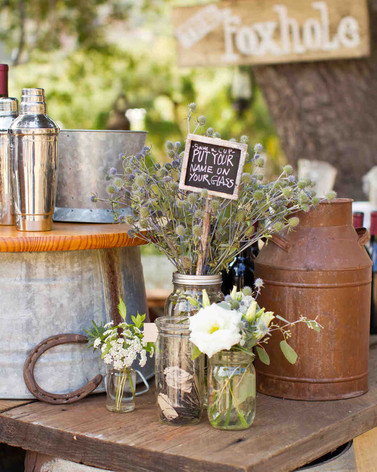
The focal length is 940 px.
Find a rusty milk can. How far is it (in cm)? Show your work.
Pixel: (320, 293)
Edge pixels: (314, 399), (322, 203)
Size in the image = √((322 - 314)² + (399 - 203)²) = 196 px
Real size ≈ 34.3 cm
Depth = focal length · real size / size in the image = 940 · 34.3 / 196 = 164.5 cm
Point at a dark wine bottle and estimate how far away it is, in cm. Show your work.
Pixel: (240, 270)
Edge pixels: (226, 294), (257, 241)
Size in the image = √((257 - 226)² + (294 - 241)²) = 61 px
Real size ≈ 12.4 cm
Depth = focal length · real size / size in the image = 940 · 12.4 / 61 = 191.1 cm
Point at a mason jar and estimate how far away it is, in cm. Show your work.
Pixel: (177, 374)
Edge pixels: (172, 317), (183, 424)
Size in the image = √((183 - 172)² + (424 - 317)²) = 108 px
Real size ≈ 17.6 cm
Depth = focal length · real size / size in the image = 940 · 17.6 / 108 = 153.2 cm
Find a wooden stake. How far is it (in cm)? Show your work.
Pixel: (204, 237)
Edge pixels: (199, 274), (209, 196)
Size in the image = √((209 - 199)² + (274 - 196)²) = 79 px
Real size ≈ 13.1 cm
Depth = focal length · real size / size in the image = 940 · 13.1 / 79 = 155.9 cm
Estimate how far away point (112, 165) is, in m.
1.751
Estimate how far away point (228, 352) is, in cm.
148.1
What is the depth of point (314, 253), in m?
1.623
